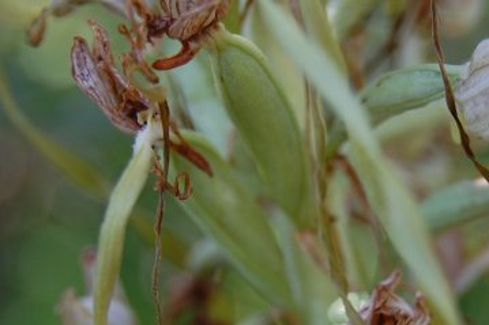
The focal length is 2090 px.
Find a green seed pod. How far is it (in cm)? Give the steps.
Location: (263, 121)
Opposite edges: (224, 31), (307, 220)
Size in pixels = sqrt((307 - 224)**2 + (220 - 31)**2) = 206 px
Actual size ~ 1.7 cm
Depth = focal length * actual size / size in pixels = 2090 * 1.7 / 206 = 17.2 cm
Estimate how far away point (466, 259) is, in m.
0.213
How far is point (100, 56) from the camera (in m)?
0.162
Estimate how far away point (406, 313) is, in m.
0.159
